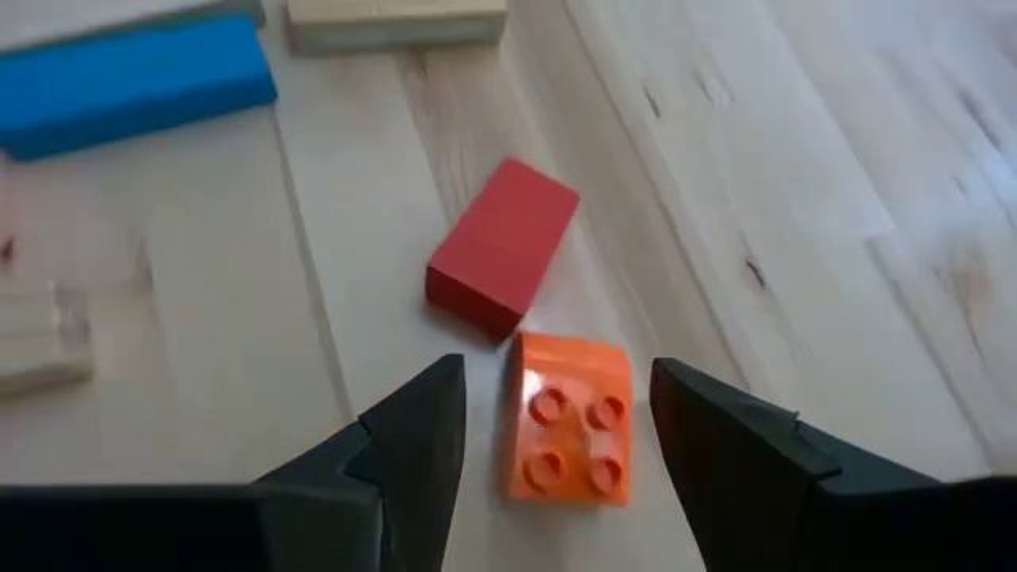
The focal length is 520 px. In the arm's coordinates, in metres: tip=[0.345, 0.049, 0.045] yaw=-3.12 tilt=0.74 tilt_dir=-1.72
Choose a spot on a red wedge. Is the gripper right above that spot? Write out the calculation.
Red wedge: at (501, 247)
Spot straight below the gripper: (541, 397)
Offset right in the picture ~ -0.011 m
Offset up in the picture ~ 0.043 m
Picture right, in the arm's axes = (cos(yaw), sin(yaw)) = (cos(-3.12), sin(-3.12)) = (-1.000, -0.022)
Picture up, in the arm's axes = (-sin(yaw), cos(yaw)) = (0.022, -1.000)
Move = offset right * picture right + offset up * picture up = -0.011 * (-1.000, -0.022) + 0.043 * (0.022, -1.000) = (0.012, -0.043) m
Goal = tip + move = (0.345, 0.049) + (0.012, -0.043) = (0.357, 0.006) m
Length of the move = sqrt(0.012**2 + (-0.043)**2) = 0.045 m
Lined up (within 0.02 m)? 0.045 >= 0.02, so no
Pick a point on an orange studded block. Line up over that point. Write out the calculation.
Orange studded block: at (574, 421)
Spot straight below the gripper: (541, 397)
Offset right in the picture ~ 0.009 m
Offset up in the picture ~ -0.006 m
Picture right, in the arm's axes = (cos(yaw), sin(yaw)) = (cos(-3.12), sin(-3.12)) = (-1.000, -0.022)
Picture up, in the arm's axes = (-sin(yaw), cos(yaw)) = (0.022, -1.000)
Move = offset right * picture right + offset up * picture up = 0.009 * (-1.000, -0.022) + (-0.006) * (0.022, -1.000) = (-0.009, 0.006) m
Goal = tip + move = (0.345, 0.049) + (-0.009, 0.006) = (0.336, 0.055) m
Length of the move = sqrt((-0.009)**2 + 0.006**2) = 0.011 m
Lined up already (within 0.02 m)? 0.011 < 0.02, so yes
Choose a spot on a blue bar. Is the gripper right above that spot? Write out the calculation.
Blue bar: at (137, 88)
Spot straight below the gripper: (541, 397)
Offset right in the picture ~ -0.120 m
Offset up in the picture ~ 0.087 m
Picture right, in the arm's axes = (cos(yaw), sin(yaw)) = (cos(-3.12), sin(-3.12)) = (-1.000, -0.022)
Picture up, in the arm's axes = (-sin(yaw), cos(yaw)) = (0.022, -1.000)
Move = offset right * picture right + offset up * picture up = -0.120 * (-1.000, -0.022) + 0.087 * (0.022, -1.000) = (0.122, -0.084) m
Goal = tip + move = (0.345, 0.049) + (0.122, -0.084) = (0.467, -0.035) m
Length of the move = sqrt(0.122**2 + (-0.084)**2) = 0.148 m
Lined up (within 0.02 m)? 0.148 >= 0.02, so no
